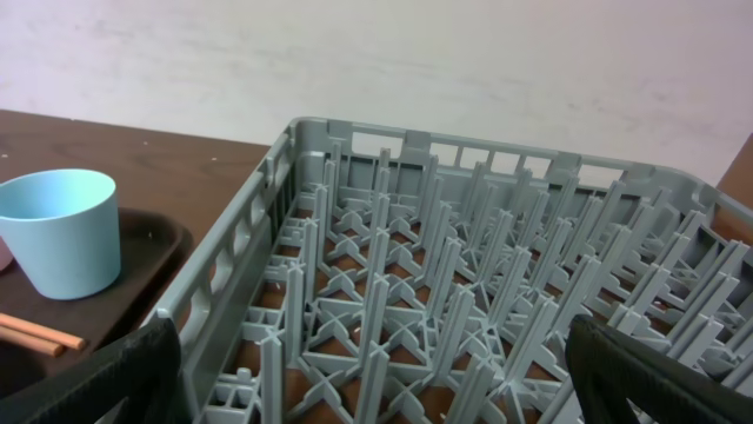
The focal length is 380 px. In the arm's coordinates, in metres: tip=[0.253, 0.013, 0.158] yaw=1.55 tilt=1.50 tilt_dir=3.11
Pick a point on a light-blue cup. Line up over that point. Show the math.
Light-blue cup: at (59, 204)
Going straight down, the gripper lands: below the picture
Gap right in the picture ~ -0.244 m
Gap up in the picture ~ 0.201 m
Picture right, in the arm's axes = (cos(yaw), sin(yaw)) = (cos(1.55), sin(1.55)) = (0.021, 1.000)
Picture up, in the arm's axes = (-sin(yaw), cos(yaw)) = (-1.000, 0.021)
Move = gap right * picture right + gap up * picture up = -0.244 * (0.021, 1.000) + 0.201 * (-1.000, 0.021) = (-0.206, -0.240) m
New position = tip + move = (0.253, 0.013) + (-0.206, -0.240) = (0.047, -0.227) m
Distance to move = sqrt((-0.206)**2 + (-0.240)**2) = 0.316 m
Lined up to begin with (within 0.02 m)? 0.316 >= 0.02, so no
